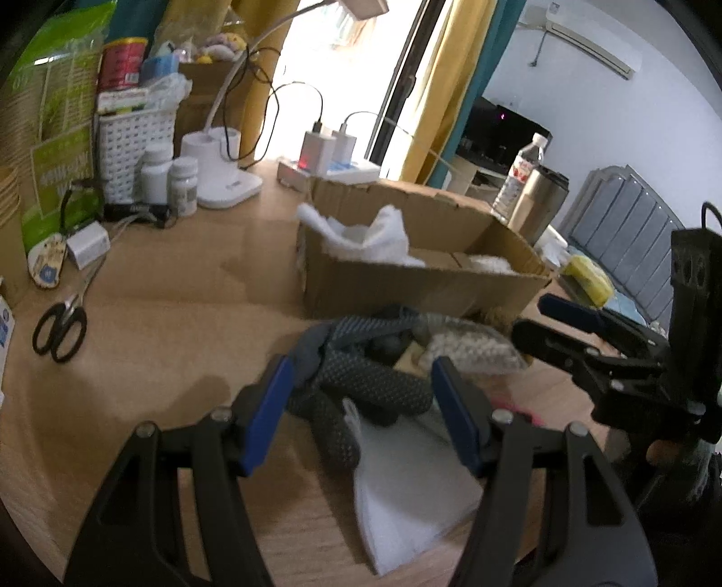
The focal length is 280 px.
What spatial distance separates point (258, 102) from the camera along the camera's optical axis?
0.411 m

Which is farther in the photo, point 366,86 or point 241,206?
point 366,86

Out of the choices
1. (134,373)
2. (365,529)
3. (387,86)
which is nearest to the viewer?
(365,529)

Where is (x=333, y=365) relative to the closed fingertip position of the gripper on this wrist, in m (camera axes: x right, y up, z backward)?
(-0.015, -0.008, -0.027)

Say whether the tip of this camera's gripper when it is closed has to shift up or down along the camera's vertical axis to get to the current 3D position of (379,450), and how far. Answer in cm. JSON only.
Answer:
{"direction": "down", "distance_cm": 6.0}

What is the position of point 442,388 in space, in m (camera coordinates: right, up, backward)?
(0.032, -0.037, -0.100)

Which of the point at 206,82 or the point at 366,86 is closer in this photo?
the point at 206,82

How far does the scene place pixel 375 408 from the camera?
15.4cm

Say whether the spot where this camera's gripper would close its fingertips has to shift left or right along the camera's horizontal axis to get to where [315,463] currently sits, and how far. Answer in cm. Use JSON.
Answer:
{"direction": "left", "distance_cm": 2.4}

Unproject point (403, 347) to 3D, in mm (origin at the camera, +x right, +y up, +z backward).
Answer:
(30, -38, -185)

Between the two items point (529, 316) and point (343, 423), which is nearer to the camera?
point (343, 423)

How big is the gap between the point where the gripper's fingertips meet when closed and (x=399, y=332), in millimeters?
65

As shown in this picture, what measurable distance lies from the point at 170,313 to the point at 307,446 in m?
0.135

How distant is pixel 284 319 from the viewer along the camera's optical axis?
203mm

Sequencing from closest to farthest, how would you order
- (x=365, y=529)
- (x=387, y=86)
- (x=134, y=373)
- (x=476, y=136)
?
(x=365, y=529) → (x=134, y=373) → (x=387, y=86) → (x=476, y=136)

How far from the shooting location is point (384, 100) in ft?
3.596

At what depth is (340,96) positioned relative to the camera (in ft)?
3.795

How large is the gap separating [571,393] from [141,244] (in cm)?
47.6

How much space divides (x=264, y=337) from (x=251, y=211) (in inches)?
7.05

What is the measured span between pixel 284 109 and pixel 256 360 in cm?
154.5

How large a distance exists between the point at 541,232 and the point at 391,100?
39.54 inches

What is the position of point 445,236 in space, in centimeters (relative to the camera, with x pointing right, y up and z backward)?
(10.9, 7.0, -33.4)

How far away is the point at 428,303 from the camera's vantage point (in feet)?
0.741

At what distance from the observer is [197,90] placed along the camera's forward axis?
10.02 inches

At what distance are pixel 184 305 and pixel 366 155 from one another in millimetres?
1305

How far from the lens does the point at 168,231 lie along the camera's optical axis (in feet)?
0.750

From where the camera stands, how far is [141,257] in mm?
193
